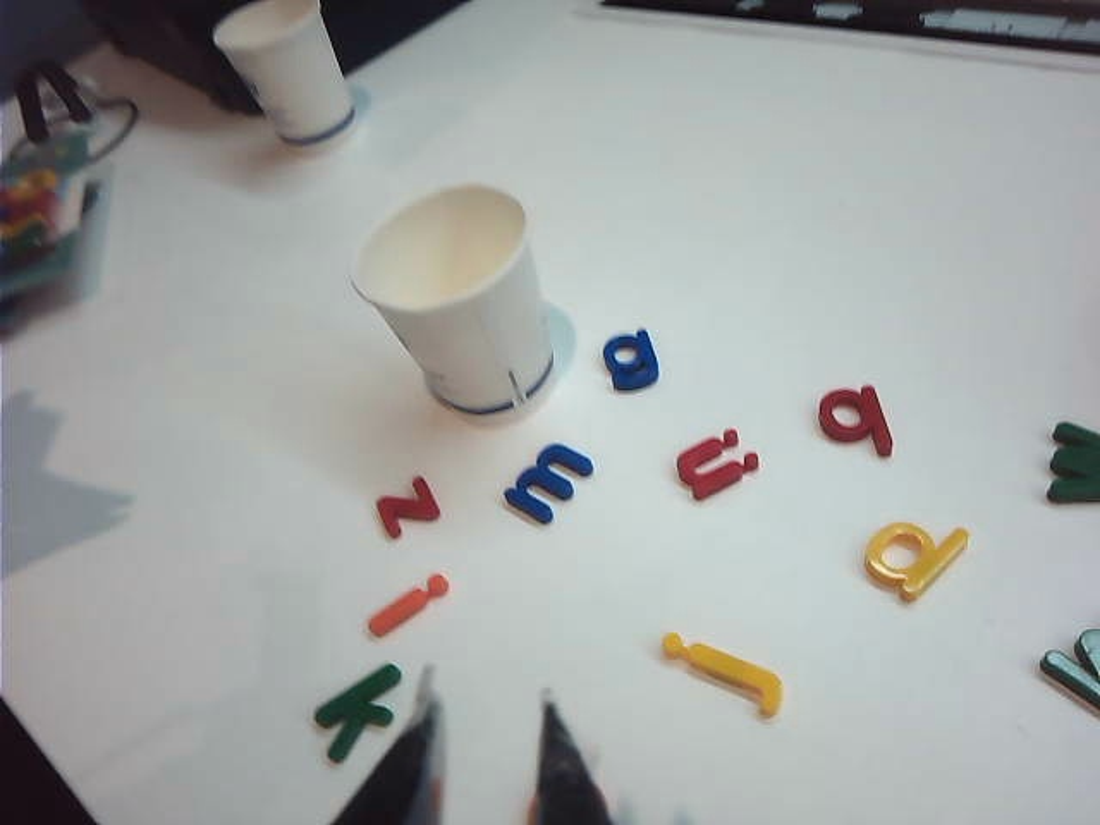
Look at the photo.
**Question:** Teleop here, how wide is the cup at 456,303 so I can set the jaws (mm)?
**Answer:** 62

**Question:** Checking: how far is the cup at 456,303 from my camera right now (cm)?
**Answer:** 27.7

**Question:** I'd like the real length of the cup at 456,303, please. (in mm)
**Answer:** 93

